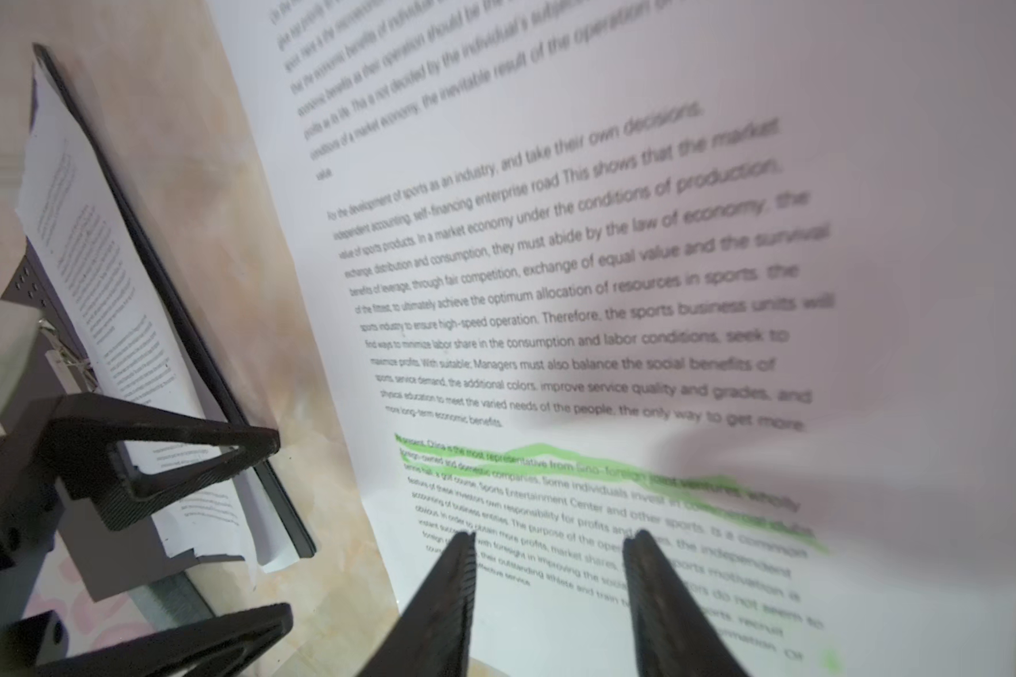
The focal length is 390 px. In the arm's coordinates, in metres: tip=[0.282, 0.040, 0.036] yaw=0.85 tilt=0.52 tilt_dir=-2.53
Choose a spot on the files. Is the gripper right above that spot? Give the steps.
Files: pixel (90, 256)
Going straight down, the gripper lands at: (591, 477)
Gap right in the picture ≈ -0.380 m
Gap up in the picture ≈ 0.034 m
Picture right, in the arm's axes = (cos(yaw), sin(yaw)) = (cos(0.85), sin(0.85)) = (0.660, 0.751)
Picture up, in the arm's axes = (-sin(yaw), cos(yaw)) = (-0.751, 0.660)
Move = gap right * picture right + gap up * picture up = -0.380 * (0.660, 0.751) + 0.034 * (-0.751, 0.660) = (-0.276, -0.263) m
Target = tip + move = (0.282, 0.040) + (-0.276, -0.263) = (0.006, -0.223) m
Length of the move = sqrt((-0.276)^2 + (-0.263)^2) = 0.381 m
Lined up (within 0.02 m)? 0.381 >= 0.02, so no
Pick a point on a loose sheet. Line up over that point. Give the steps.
Loose sheet: pixel (597, 286)
Going straight down, the gripper lands at: (591, 477)
Gap right in the picture ≈ 0.000 m
Gap up in the picture ≈ 0.056 m
Picture right, in the arm's axes = (cos(yaw), sin(yaw)) = (cos(0.85), sin(0.85)) = (0.660, 0.751)
Picture up, in the arm's axes = (-sin(yaw), cos(yaw)) = (-0.751, 0.660)
Move = gap right * picture right + gap up * picture up = 0.000 * (0.660, 0.751) + 0.056 * (-0.751, 0.660) = (-0.042, 0.037) m
Target = tip + move = (0.282, 0.040) + (-0.042, 0.037) = (0.240, 0.077) m
Length of the move = sqrt((-0.042)^2 + 0.037^2) = 0.056 m
Lined up before moving (within 0.02 m)? 0.056 >= 0.02, so no
